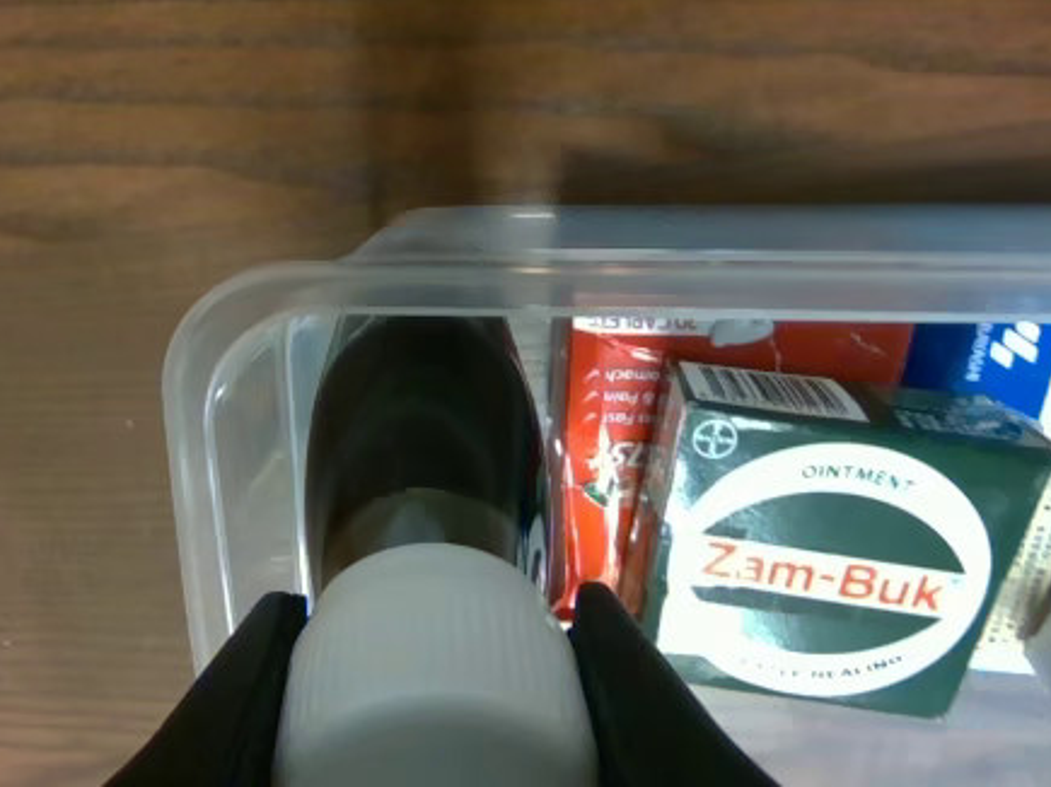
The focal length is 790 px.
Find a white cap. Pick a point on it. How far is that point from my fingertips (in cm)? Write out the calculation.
Where the fingertips would meet: at (409, 633), depth ≈ 9.5 cm
White cap: at (436, 691), depth ≈ 6.8 cm
Ahead = object depth - fingertip depth = 6.8 - 9.5 = -2.7 cm
Right of the fingertips ≈ 0.3 cm
Down from the fingertips ≈ -0.4 cm
Total distance = √(ahead² + right² + down²) = √((-2.7)² + 0.3² + (-0.4)²) = 2.7 cm
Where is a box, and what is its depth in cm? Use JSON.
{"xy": [844, 493], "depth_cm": 14.0}
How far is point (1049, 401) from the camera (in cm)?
16.3
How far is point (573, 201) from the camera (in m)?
0.19
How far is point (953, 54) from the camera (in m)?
0.17
